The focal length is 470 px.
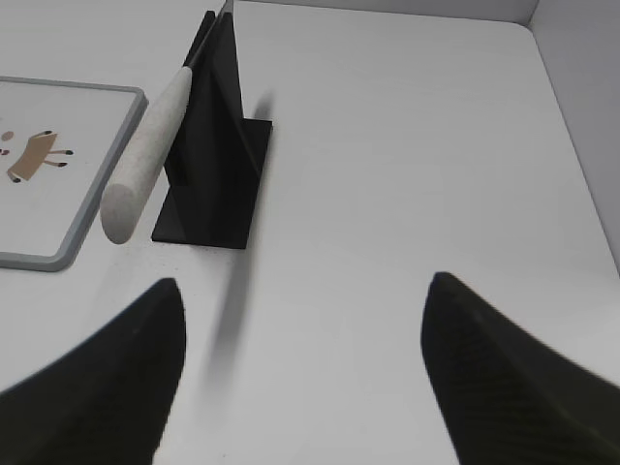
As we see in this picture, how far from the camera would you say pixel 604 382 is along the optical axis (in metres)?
0.075

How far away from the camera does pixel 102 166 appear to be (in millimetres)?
433

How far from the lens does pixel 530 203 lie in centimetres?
42.9

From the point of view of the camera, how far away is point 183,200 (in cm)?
34.7

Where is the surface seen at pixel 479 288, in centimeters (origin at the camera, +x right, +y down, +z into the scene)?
(13.1, 5.8, 37.4)

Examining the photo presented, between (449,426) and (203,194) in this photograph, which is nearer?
(449,426)

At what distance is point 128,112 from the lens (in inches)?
18.81

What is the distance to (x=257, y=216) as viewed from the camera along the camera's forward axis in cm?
41.2

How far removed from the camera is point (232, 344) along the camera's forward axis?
34.0cm

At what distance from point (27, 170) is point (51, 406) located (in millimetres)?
424

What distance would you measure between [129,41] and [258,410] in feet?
1.483

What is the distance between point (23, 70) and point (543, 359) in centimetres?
59.2

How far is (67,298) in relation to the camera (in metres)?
0.359

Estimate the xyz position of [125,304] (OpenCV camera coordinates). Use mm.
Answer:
(-139, 67, 358)

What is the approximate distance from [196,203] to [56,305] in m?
0.128

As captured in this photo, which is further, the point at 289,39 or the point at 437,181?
the point at 289,39

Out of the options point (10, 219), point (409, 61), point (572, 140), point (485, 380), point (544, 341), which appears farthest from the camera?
point (409, 61)
